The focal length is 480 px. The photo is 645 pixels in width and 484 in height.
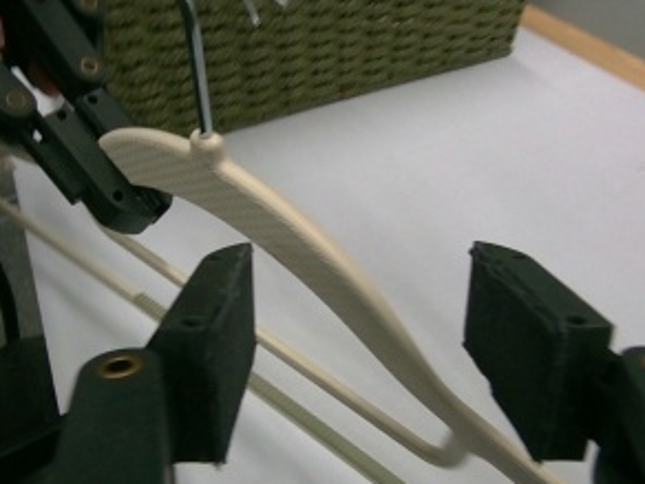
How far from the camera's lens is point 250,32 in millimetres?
327

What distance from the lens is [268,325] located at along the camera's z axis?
0.25 metres

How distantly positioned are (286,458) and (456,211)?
188 millimetres

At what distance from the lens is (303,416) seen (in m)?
0.22

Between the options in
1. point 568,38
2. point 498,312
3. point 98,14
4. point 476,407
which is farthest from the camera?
point 568,38

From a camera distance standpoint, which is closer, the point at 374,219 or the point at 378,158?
the point at 374,219

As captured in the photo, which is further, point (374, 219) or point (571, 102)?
point (571, 102)

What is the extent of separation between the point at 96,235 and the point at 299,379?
0.16 metres

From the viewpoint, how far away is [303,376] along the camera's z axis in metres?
0.23

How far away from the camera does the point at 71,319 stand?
25.4 cm

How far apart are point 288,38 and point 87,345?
241 millimetres

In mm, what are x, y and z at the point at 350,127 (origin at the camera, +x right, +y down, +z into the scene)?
(22, -90, 378)

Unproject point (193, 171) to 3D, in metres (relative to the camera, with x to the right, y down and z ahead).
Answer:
(-0.031, -0.017, 0.116)

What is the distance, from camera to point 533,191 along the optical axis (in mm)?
328

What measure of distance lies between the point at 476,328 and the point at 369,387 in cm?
13.3

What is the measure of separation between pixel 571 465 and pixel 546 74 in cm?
35.7

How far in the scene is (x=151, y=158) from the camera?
4.96 inches

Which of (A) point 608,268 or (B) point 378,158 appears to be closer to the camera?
(A) point 608,268

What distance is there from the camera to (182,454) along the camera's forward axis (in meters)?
0.08

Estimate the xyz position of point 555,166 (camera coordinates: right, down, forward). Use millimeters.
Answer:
(169, -54, 347)

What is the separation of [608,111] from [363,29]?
0.21 metres

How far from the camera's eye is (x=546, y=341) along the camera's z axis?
76 mm

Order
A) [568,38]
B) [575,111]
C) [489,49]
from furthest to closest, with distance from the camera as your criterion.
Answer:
[568,38] > [489,49] > [575,111]
